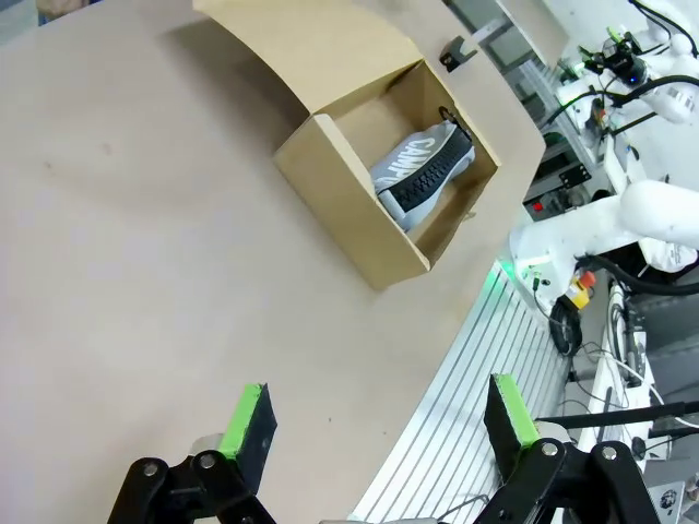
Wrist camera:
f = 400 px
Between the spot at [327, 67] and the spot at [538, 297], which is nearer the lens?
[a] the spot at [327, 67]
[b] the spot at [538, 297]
a
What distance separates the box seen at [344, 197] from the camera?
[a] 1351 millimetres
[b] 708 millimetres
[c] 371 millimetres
c
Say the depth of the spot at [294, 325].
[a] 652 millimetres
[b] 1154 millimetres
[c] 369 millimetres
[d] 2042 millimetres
c
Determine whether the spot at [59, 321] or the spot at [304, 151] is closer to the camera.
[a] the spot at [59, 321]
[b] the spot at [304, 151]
a
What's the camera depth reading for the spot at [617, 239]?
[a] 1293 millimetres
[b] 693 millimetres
b
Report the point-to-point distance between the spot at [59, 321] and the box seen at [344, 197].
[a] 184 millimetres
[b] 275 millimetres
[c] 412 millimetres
b
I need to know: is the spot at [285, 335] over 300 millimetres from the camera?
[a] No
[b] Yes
b
